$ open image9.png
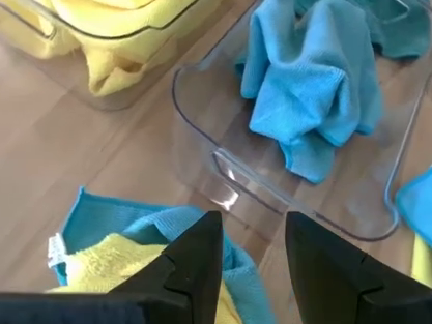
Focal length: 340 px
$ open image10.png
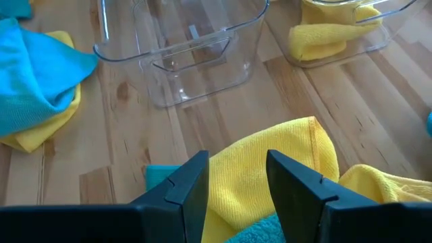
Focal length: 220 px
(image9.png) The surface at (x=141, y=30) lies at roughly 26.3 cm from the camera.
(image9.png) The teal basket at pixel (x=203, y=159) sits 30.5 cm from the camera.
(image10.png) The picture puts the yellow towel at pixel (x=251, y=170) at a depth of 20.1 cm.
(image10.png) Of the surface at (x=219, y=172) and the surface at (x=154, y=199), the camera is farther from the surface at (x=219, y=172).
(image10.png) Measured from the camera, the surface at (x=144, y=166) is 25.9 cm away.
